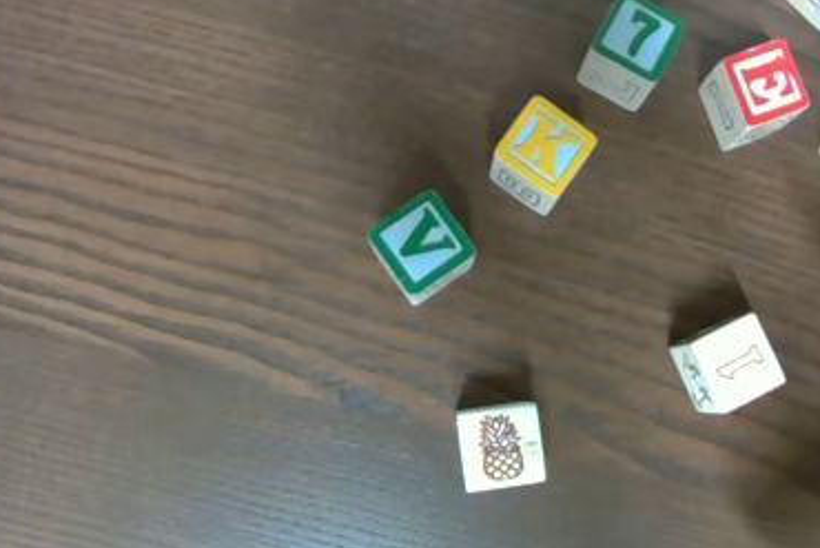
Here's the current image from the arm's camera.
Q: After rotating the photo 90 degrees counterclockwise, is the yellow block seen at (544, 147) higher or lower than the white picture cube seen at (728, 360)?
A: lower
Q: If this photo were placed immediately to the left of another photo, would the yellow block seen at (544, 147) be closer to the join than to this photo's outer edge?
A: yes
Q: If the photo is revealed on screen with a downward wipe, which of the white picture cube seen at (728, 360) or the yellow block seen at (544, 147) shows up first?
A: the yellow block
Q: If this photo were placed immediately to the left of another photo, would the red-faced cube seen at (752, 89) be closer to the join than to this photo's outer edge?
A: yes
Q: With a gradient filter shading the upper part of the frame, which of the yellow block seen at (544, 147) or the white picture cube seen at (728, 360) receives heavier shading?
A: the yellow block
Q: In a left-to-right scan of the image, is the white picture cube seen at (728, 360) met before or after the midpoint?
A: after
